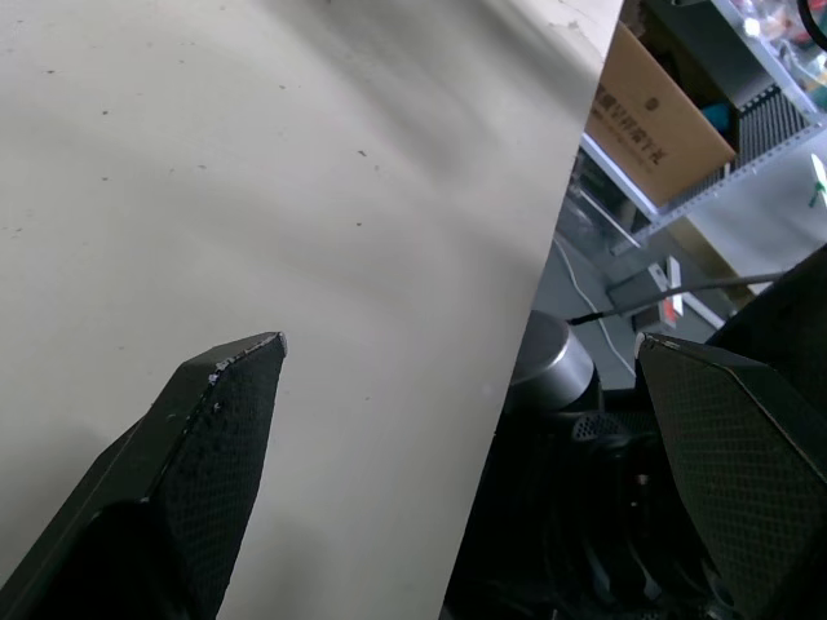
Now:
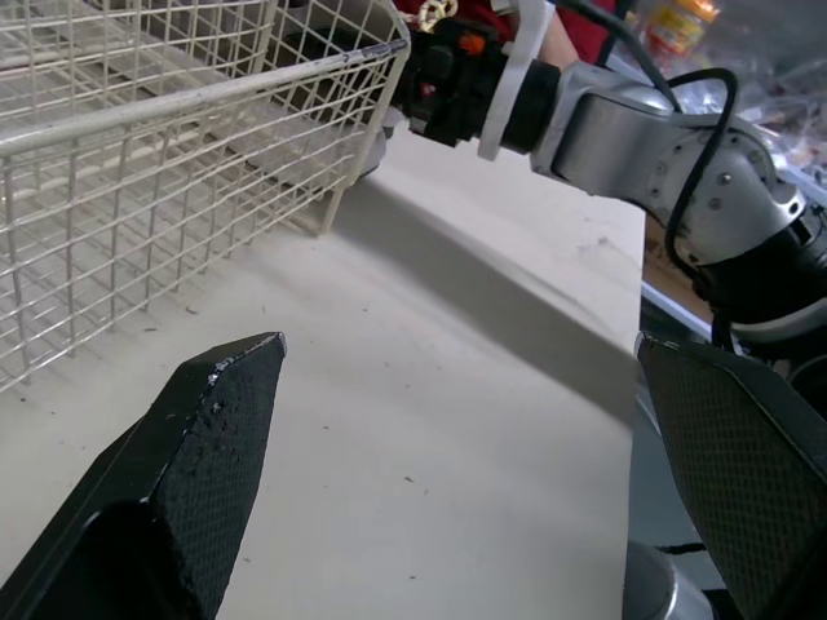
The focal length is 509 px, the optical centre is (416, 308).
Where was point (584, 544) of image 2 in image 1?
[507, 245]
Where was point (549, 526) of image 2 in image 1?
[480, 223]
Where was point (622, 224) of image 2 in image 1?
[595, 15]
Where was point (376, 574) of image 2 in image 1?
[319, 206]
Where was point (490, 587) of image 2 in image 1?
[421, 247]
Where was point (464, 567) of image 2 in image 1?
[400, 227]
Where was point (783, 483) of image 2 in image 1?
on the gripper
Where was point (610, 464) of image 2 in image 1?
[541, 199]
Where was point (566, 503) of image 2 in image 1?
[497, 212]
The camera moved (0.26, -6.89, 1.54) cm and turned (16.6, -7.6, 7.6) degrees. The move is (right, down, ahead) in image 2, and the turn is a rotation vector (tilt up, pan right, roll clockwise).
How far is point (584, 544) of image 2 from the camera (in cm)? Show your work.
Match in image 1: (507, 245)
Lens distortion: small
Corrected for the turn = (507, 245) rotated by (-16.6, 7.6, -7.6) degrees = (580, 377)
Disparity in y = 377 − 544 = -167 px
Pixels from centre = 377 − 308 = 69 px
Depth = (focal length × move down − pixels from centre × move ahead) / disparity = (509 × (-6.89) − 69 × 1.54) / (-167) = (-3507.01 − 106.26) / (-167) = -3613.27 / (-167) = 21.6 cm
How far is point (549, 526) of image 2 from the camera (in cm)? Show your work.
Match in image 1: (480, 223)
Lens distortion: small
Corrected for the turn = (480, 223) rotated by (-16.6, 7.6, -7.6) degrees = (547, 359)
Disparity in y = 359 − 526 = -167 px
Pixels from centre = 359 − 308 = 51 px
Depth = (focal length × move down − pixels from centre × move ahead) / disparity = (509 × (-6.89) − 51 × 1.54) / (-167) = (-3507.01 − 78.54) / (-167) = -3585.55 / (-167) = 21.5 cm
